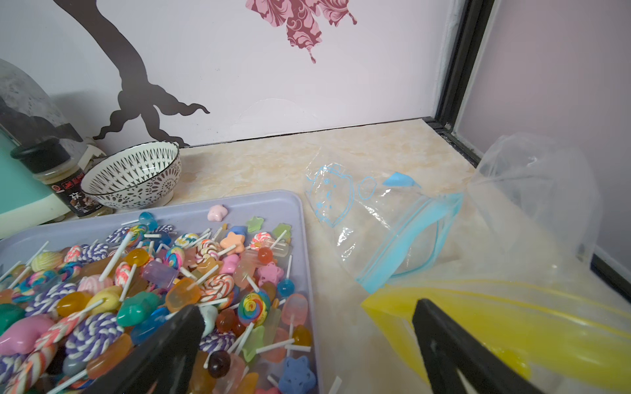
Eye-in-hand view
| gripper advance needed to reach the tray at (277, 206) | 0.200 m |
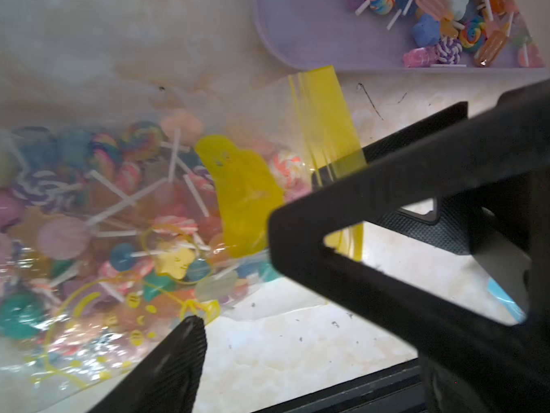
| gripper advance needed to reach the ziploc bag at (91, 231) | 0.063 m |
